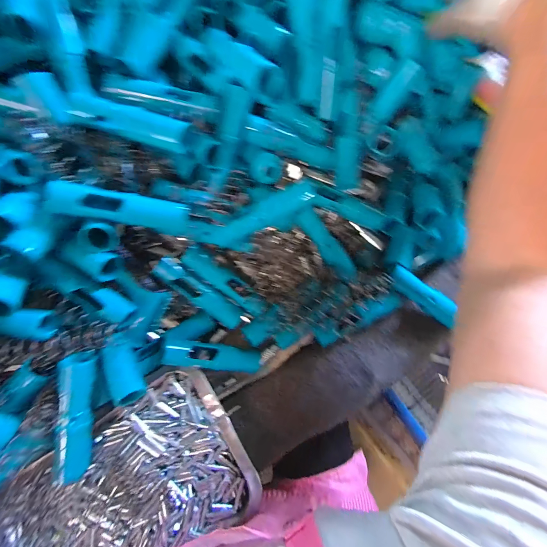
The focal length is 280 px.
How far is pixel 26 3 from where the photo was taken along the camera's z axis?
27.5 centimetres

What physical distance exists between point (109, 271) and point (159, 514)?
0.252 m

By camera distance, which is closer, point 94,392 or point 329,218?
point 94,392

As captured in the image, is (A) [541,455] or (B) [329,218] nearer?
(A) [541,455]

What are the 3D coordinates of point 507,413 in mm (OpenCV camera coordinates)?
(139, 83, 164)

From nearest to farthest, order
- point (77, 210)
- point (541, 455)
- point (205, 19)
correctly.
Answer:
1. point (541, 455)
2. point (77, 210)
3. point (205, 19)

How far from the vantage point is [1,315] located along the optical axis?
0.252m

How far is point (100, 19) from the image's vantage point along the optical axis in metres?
0.300

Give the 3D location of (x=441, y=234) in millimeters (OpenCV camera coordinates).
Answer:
(222, -52, 365)

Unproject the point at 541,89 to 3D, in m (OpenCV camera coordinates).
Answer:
(0.211, -0.146, 0.218)

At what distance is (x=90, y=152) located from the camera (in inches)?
11.44

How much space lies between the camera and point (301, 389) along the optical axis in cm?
35.0

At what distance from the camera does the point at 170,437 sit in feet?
0.979

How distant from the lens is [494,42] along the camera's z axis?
25.0 centimetres

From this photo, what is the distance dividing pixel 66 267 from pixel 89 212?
0.064 m

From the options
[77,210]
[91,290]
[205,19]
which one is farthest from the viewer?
[205,19]

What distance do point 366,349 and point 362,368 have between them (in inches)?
0.98

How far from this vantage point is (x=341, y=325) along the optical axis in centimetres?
33.9

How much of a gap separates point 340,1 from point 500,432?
0.435 meters

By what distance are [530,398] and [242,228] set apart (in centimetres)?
26.8

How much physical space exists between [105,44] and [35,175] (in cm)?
16.4

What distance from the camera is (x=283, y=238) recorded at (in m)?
0.394
